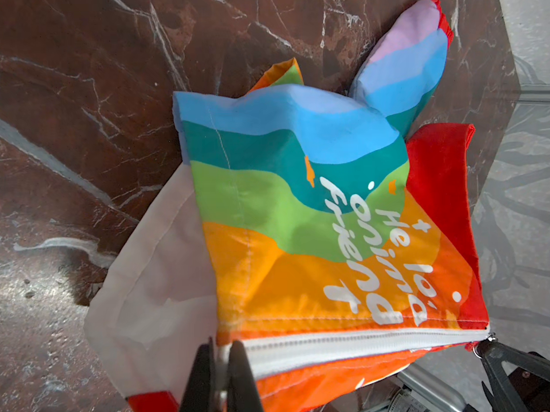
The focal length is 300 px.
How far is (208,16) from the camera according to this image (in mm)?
193

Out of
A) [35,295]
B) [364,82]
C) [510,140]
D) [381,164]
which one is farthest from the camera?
[510,140]

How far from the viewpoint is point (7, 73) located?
12.3 centimetres

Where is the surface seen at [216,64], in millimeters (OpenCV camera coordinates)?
(-43, -96, 207)

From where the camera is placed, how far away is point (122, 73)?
16.3 centimetres

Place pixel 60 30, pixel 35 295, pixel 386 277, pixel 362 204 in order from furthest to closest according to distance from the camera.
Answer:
pixel 362 204, pixel 386 277, pixel 35 295, pixel 60 30

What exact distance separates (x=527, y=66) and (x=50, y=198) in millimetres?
930

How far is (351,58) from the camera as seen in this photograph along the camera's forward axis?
31.6 cm

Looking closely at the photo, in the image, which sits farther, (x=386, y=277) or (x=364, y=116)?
(x=364, y=116)

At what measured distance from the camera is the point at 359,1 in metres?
0.301

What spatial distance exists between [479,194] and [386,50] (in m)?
0.577

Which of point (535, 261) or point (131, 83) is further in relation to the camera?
point (535, 261)

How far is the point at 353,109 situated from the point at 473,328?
18.3 centimetres

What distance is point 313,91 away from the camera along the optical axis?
0.236 meters

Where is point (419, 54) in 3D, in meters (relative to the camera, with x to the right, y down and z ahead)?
(0.154, -0.157, 0.360)

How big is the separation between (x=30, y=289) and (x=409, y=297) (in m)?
0.236

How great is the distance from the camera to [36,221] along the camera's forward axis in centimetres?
15.0

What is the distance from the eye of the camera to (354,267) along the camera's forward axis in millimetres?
190

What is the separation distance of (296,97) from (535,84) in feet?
2.728

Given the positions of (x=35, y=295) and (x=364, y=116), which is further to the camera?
(x=364, y=116)

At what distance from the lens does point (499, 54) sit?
2.012 feet

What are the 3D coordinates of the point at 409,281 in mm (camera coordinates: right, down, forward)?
(87, 47, 228)

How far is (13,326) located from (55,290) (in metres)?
0.028
